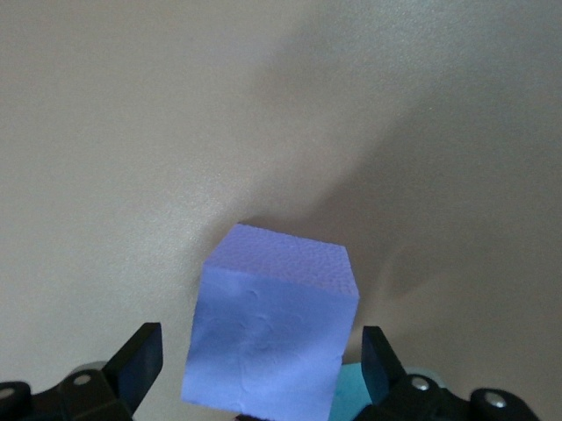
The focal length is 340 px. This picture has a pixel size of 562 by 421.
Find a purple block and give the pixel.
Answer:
(271, 324)

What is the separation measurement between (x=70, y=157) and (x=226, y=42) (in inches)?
4.00

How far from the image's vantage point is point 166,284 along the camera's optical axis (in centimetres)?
18.9

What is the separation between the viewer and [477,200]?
173 mm

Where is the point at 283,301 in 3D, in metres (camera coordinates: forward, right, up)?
(0.124, 0.000, -0.032)

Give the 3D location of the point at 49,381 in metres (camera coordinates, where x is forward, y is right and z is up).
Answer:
(0.204, -0.142, -0.101)

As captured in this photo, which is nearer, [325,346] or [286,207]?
[325,346]

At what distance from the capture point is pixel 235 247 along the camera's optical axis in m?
0.15

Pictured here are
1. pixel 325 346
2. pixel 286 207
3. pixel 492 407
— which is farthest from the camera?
pixel 286 207

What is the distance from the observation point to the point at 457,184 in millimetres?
172

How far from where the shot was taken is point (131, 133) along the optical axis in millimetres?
175

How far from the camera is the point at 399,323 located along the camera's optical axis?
186 millimetres

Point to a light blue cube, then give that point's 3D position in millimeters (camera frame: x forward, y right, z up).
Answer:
(351, 389), at (170, 34, -89)

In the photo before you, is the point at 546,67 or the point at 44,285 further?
the point at 44,285

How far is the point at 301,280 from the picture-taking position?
0.13 m

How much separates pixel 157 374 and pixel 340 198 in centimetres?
11.8

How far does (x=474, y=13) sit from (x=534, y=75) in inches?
1.63

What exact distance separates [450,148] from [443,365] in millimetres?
120

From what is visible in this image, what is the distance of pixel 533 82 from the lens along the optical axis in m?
0.16
